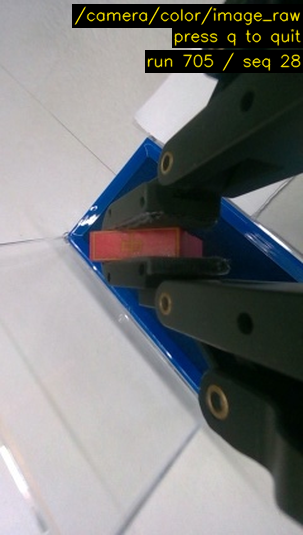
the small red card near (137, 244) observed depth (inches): 4.1
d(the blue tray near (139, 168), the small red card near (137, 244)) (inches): 3.2
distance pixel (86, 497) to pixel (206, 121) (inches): 8.7
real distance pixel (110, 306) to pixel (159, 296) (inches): 4.2
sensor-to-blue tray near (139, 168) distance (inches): 6.6
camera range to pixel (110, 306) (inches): 7.2
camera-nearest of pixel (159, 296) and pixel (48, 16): pixel (159, 296)
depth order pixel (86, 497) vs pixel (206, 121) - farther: pixel (86, 497)
